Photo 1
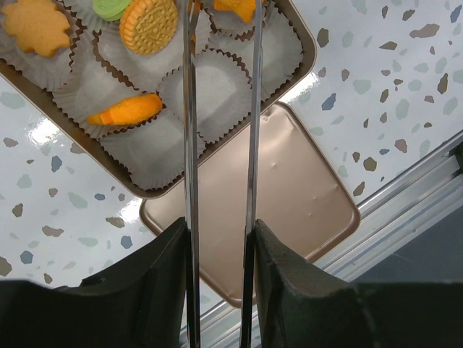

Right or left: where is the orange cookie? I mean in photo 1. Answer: Left
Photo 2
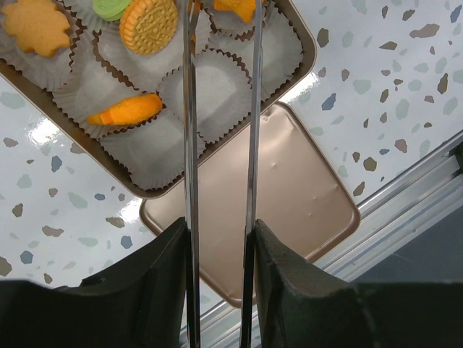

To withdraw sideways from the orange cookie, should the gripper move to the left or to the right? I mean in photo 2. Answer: Right
